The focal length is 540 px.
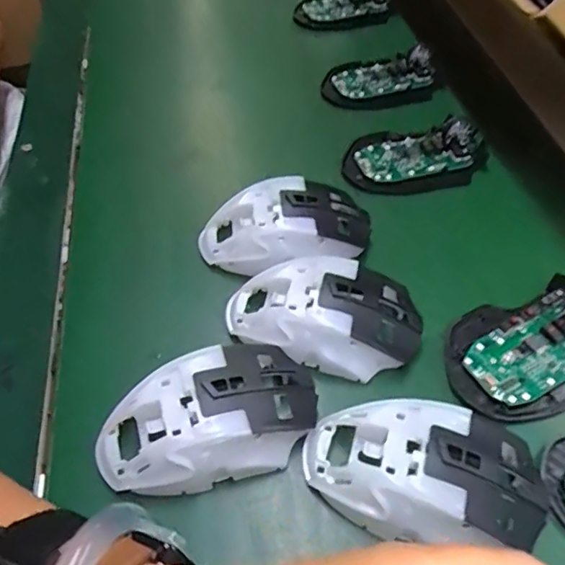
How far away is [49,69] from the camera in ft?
1.674

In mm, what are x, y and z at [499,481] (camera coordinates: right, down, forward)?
(100, 92, 250)

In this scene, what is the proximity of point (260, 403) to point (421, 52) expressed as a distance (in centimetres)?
37.7

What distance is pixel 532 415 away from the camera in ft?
0.982

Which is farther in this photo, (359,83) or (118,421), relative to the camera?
(359,83)

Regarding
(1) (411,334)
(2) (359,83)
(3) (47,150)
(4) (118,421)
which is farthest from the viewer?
(2) (359,83)

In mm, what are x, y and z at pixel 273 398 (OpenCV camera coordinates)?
(-5, 59, 277)

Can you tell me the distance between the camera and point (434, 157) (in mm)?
429

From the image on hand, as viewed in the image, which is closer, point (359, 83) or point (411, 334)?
point (411, 334)

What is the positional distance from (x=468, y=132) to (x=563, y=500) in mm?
281

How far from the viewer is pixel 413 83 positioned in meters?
0.494

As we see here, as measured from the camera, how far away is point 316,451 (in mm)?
277

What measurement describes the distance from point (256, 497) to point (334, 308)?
0.109 metres

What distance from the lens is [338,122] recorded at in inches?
18.85

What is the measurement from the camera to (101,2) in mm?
574

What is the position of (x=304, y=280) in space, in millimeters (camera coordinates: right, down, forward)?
(13, -1, 319)

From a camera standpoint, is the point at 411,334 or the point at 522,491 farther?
the point at 411,334

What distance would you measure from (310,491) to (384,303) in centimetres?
11.5

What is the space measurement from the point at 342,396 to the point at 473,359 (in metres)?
0.078

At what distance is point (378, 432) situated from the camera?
26.4 cm

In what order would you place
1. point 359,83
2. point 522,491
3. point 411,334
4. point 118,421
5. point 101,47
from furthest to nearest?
point 101,47 → point 359,83 → point 411,334 → point 118,421 → point 522,491

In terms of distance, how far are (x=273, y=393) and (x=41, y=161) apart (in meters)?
0.280

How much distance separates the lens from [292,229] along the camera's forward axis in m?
0.350
